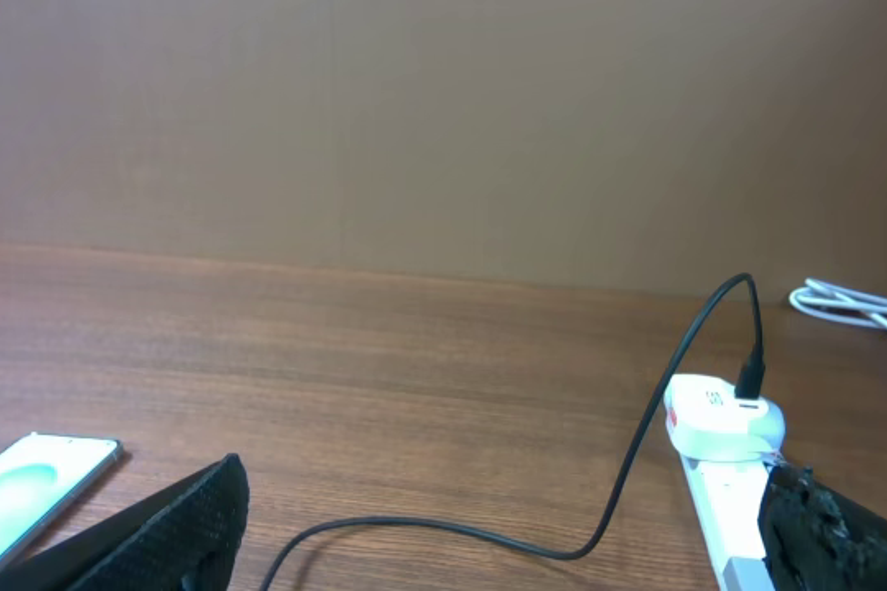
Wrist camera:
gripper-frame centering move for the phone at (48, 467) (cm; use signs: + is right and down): [-28, 16]
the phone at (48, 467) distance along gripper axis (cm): 18
